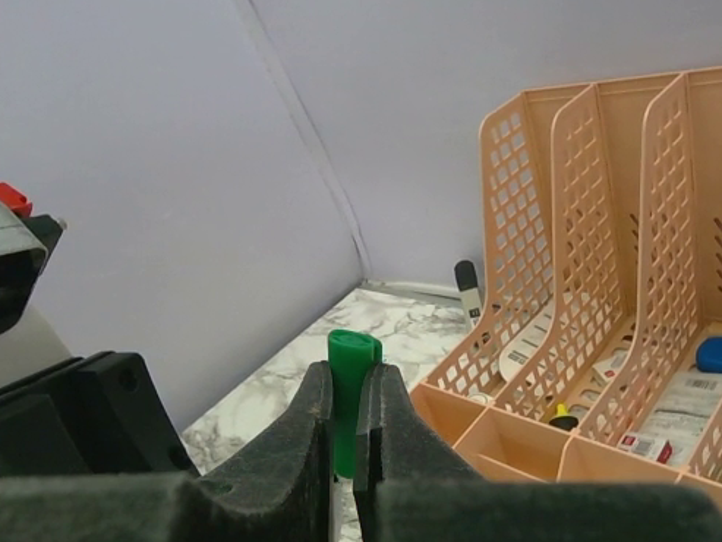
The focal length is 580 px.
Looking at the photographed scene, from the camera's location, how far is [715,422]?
1.300 feet

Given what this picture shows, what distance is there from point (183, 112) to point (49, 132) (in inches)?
6.56

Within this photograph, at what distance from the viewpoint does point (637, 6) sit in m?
0.486

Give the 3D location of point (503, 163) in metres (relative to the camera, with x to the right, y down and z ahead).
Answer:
(0.143, -0.108, 0.582)

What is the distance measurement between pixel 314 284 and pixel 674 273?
557 mm

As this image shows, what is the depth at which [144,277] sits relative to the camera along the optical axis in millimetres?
760

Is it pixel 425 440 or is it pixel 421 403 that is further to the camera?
pixel 421 403

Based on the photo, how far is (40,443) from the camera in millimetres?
169

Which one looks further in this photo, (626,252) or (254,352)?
(254,352)

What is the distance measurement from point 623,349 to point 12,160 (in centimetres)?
69.9

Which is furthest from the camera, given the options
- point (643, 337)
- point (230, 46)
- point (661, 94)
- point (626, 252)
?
point (230, 46)

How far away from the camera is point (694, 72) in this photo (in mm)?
470

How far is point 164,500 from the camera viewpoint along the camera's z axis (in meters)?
0.033

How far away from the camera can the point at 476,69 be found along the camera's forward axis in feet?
2.069

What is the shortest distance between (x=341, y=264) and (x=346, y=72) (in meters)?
0.318

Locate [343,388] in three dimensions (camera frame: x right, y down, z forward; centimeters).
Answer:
(-0.4, 2.6, 12.7)

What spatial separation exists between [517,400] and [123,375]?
40.2cm

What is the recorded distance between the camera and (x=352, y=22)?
71.7 cm

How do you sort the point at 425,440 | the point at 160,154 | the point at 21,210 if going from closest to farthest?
the point at 425,440
the point at 21,210
the point at 160,154

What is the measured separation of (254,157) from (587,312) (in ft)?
1.677

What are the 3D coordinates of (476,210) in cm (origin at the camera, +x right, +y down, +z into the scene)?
(14.9, -7.8, 74.2)

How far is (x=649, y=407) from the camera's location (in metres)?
0.513

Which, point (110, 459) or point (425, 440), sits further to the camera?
point (110, 459)
